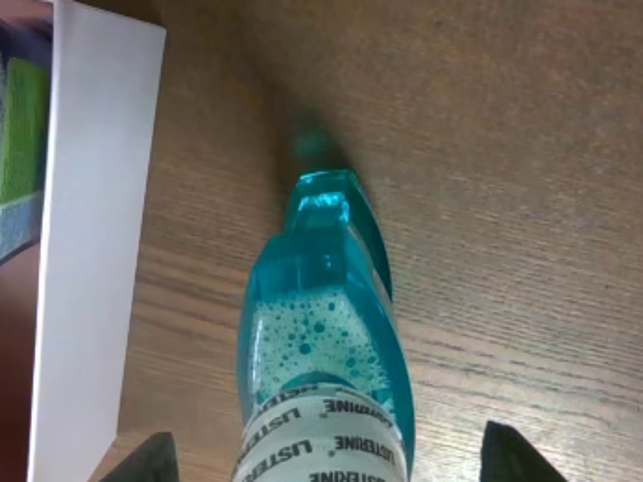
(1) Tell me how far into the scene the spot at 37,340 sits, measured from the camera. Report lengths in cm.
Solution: Somewhere near 17.0 cm.
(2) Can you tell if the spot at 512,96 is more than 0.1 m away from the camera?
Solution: yes
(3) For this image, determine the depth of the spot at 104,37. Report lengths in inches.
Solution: Approximately 6.9 in.
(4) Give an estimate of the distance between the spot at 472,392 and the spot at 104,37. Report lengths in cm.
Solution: Somewhere around 20.8 cm.
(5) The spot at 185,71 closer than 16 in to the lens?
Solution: yes
